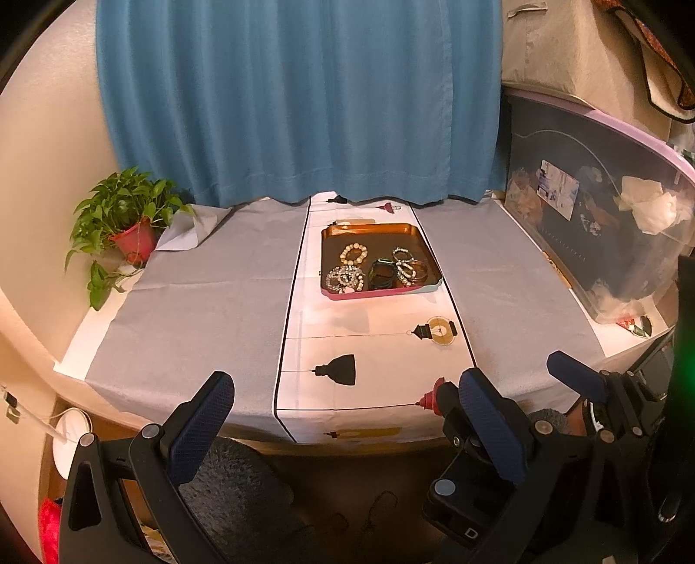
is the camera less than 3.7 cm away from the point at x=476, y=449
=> No
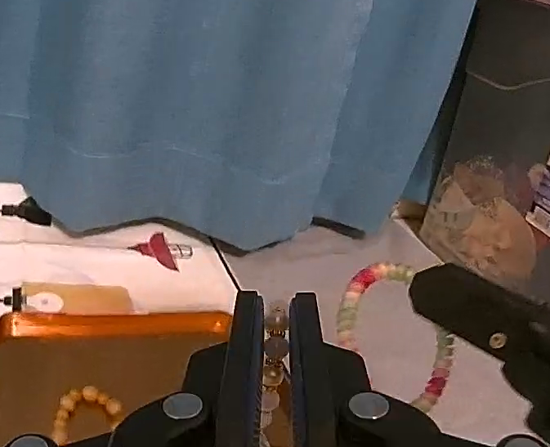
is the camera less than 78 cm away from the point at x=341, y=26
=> Yes
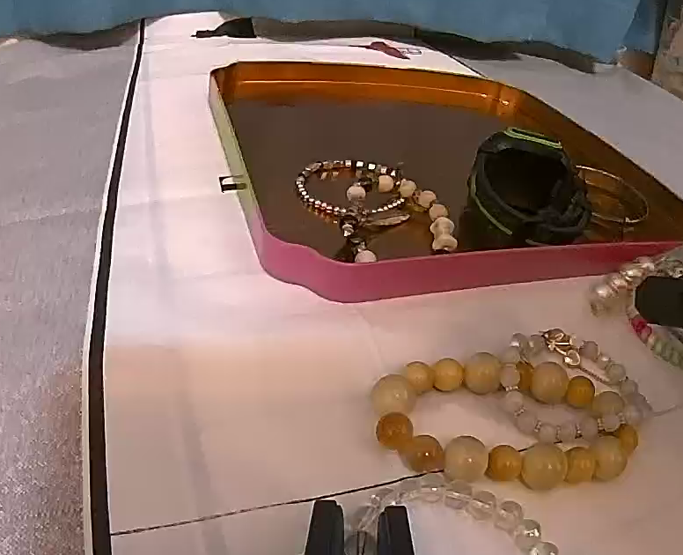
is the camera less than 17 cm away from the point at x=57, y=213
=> No
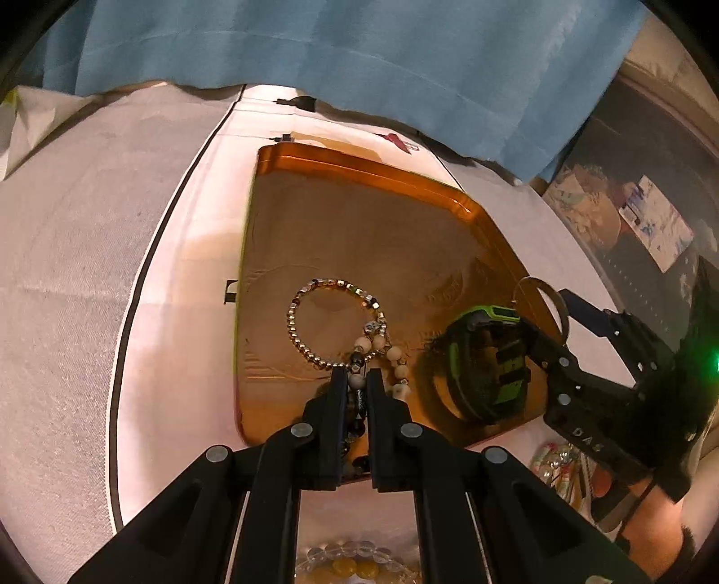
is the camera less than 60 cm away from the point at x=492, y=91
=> Yes
